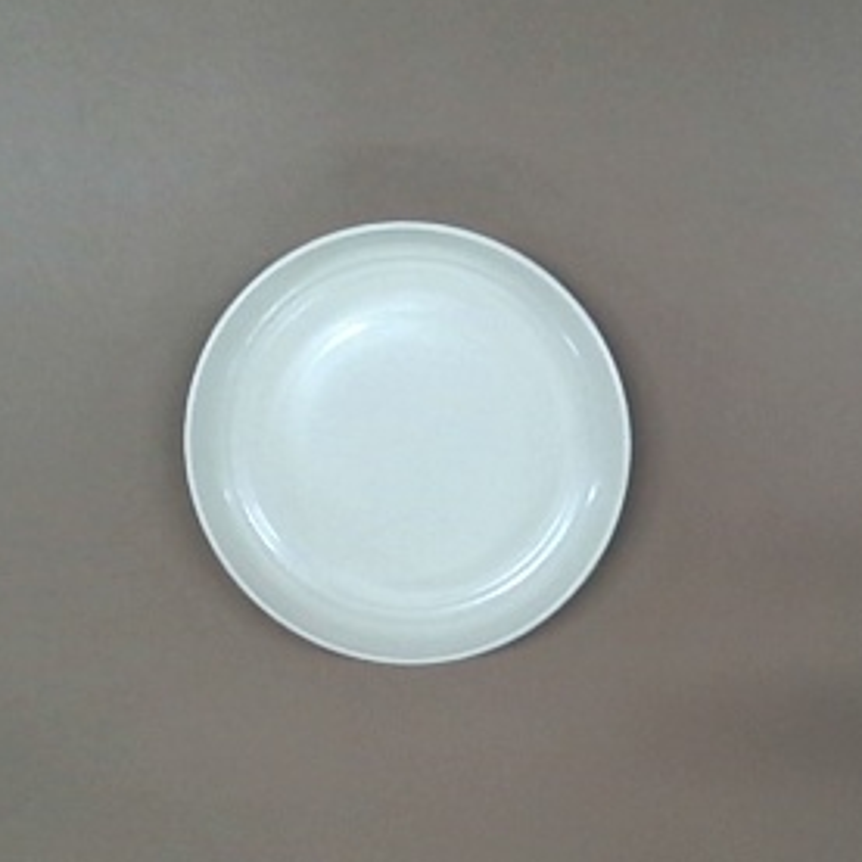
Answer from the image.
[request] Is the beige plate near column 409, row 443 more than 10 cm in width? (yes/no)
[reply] yes
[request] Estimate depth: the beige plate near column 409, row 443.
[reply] 21.8 in
